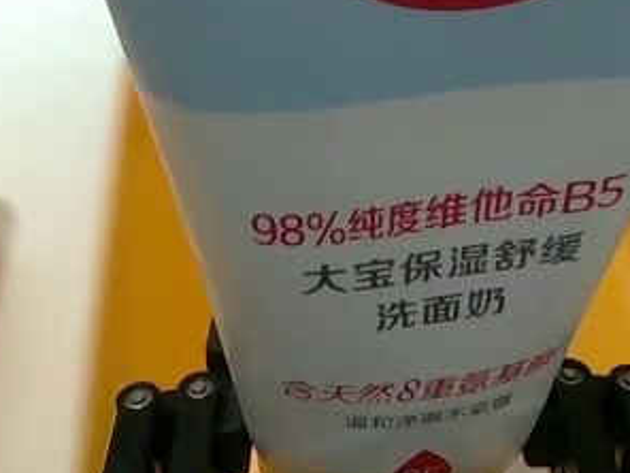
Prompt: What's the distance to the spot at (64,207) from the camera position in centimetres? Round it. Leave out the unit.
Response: 35

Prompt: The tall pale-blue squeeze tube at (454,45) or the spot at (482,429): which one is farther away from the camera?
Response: spot at (482,429)

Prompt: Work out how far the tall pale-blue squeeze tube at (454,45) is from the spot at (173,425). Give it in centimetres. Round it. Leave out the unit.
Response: 10

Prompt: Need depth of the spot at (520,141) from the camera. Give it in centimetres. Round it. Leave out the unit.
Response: 9

